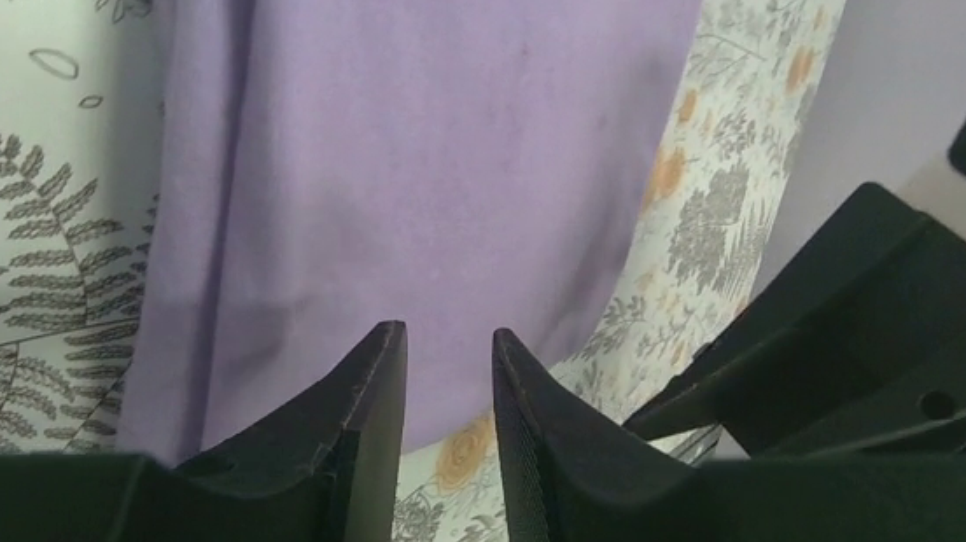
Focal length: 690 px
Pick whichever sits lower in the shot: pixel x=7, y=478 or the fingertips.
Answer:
Pixel x=7, y=478
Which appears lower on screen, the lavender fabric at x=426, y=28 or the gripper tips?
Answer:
The gripper tips
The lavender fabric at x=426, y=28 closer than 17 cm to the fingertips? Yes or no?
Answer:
Yes
